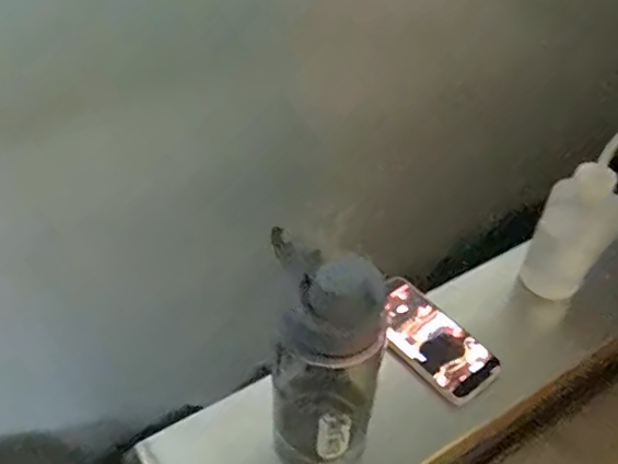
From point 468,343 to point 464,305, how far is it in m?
0.10

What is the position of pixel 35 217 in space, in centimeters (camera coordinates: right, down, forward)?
(-56.4, -3.0, 129.3)

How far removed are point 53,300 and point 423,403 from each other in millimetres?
936

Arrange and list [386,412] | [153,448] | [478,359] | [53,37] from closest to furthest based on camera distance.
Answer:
[153,448] → [478,359] → [386,412] → [53,37]

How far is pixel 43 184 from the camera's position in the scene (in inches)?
49.95

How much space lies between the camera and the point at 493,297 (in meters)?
0.80

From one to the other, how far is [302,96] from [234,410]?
68.0cm

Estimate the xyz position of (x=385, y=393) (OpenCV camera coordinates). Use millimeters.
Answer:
(110, 231, 898)

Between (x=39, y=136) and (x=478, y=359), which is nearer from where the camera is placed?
(x=478, y=359)

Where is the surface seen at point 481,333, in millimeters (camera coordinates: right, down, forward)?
(219, 128, 794)

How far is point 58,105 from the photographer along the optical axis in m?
1.13

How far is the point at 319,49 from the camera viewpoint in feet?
3.60

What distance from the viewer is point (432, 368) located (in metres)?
0.68

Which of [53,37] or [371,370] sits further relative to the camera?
[53,37]

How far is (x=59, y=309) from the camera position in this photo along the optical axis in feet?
4.75

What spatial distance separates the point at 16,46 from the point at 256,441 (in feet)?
2.47

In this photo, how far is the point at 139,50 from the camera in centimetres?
103.4

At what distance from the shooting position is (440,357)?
68.3 cm

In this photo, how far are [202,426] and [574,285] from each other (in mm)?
459

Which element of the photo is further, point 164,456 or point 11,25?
point 11,25

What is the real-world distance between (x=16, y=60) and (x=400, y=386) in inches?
31.89

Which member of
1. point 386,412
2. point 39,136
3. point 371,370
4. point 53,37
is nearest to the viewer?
point 371,370

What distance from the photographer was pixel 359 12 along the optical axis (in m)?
1.04
